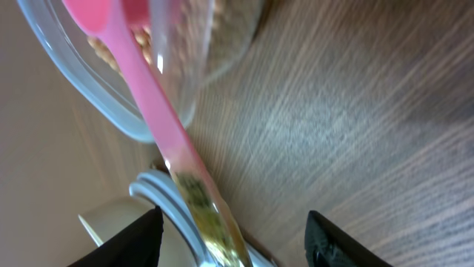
Input: Could you tell me the side and height adjustment to line the gripper up with the pink spoon at (104,18)?
[1] left by 3.9 cm, then down by 7.3 cm
[2] left by 3.9 cm, then up by 7.3 cm
[3] right by 3.9 cm, then down by 7.3 cm
[4] right by 3.9 cm, then up by 7.3 cm
Output: 2
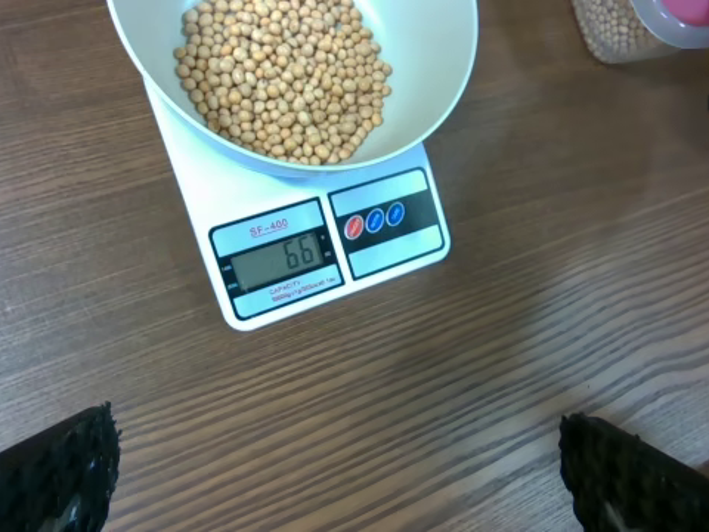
Input: Could you tell me the side and height adjustment to line the gripper up with the white bowl at (424,28)?
[1] right by 4.1 cm, then down by 7.4 cm
[2] left by 4.1 cm, then up by 7.4 cm
[3] left by 4.1 cm, then down by 7.4 cm
[4] right by 4.1 cm, then up by 7.4 cm
Output: 4
